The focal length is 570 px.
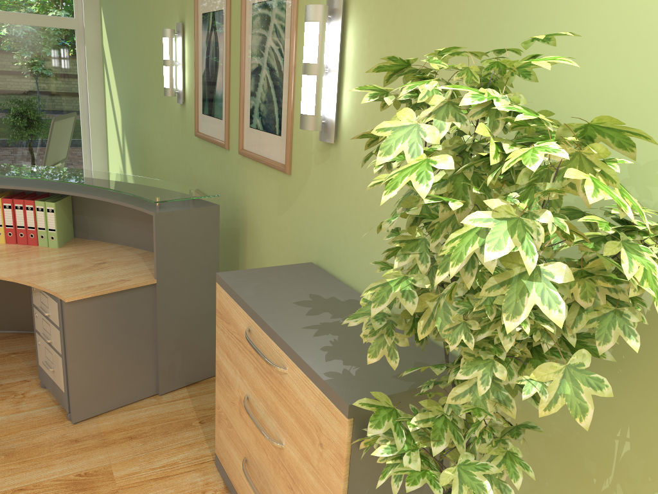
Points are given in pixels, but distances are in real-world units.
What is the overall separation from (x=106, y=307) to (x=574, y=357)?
8.09 feet

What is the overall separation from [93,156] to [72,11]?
74.6 inches

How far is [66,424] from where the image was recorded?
295cm

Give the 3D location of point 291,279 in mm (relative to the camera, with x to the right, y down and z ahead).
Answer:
(-160, 138, 2419)

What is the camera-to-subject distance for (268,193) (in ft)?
10.1

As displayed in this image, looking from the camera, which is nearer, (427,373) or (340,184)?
(427,373)

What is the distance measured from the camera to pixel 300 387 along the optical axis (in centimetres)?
178

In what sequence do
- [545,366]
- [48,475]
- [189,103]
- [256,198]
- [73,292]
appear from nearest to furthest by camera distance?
[545,366] → [48,475] → [73,292] → [256,198] → [189,103]

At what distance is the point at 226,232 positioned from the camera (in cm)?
377

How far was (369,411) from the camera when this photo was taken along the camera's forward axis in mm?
1559

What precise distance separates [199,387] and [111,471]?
0.81 m

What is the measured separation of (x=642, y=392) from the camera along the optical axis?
1.30 metres

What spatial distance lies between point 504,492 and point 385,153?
2.52 feet

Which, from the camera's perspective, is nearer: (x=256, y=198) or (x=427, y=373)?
(x=427, y=373)

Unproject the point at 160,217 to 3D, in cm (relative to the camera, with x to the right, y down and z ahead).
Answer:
(-88, -15, 297)

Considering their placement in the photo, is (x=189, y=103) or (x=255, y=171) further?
(x=189, y=103)

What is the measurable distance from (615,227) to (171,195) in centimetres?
249

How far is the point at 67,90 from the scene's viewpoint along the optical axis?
7735 mm

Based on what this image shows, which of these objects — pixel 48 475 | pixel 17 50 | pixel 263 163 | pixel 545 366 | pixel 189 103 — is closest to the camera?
pixel 545 366

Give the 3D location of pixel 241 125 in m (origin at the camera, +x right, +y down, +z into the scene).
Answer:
(-0.51, -0.71, 3.31)

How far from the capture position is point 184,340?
10.7ft

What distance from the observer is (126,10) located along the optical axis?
19.7 ft

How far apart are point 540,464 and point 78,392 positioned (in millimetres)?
2307
